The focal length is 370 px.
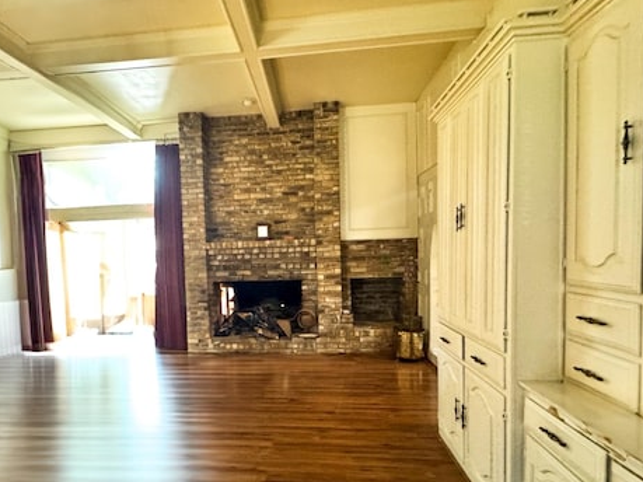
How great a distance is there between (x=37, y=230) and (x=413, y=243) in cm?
585

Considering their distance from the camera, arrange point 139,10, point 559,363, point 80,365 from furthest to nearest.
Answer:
1. point 80,365
2. point 139,10
3. point 559,363

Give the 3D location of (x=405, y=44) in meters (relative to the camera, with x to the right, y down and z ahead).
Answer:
(0.70, -1.69, 3.49)

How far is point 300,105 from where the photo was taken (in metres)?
5.33

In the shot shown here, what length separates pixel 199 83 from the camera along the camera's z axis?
4.37 m

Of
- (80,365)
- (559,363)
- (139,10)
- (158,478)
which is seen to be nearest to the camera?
(559,363)

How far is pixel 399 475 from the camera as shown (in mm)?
2230

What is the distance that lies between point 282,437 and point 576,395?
6.22ft

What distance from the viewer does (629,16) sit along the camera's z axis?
1.48 m

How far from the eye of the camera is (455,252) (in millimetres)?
2435

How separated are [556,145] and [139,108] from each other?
5029mm

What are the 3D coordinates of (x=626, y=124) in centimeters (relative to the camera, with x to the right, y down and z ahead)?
(104, -39, 146)

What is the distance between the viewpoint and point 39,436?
2572mm

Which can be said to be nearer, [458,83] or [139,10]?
[458,83]

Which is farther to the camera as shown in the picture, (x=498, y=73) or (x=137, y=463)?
(x=137, y=463)

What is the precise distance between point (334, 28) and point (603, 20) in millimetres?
2212

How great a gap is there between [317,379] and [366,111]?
365cm

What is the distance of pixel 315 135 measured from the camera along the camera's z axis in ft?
17.5

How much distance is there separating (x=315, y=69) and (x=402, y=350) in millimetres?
3472

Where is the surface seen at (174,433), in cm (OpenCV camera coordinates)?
(-115, 151, 268)

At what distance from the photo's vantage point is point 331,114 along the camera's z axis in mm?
5306

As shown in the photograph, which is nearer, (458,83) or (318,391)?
(458,83)

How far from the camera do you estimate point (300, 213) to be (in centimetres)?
549
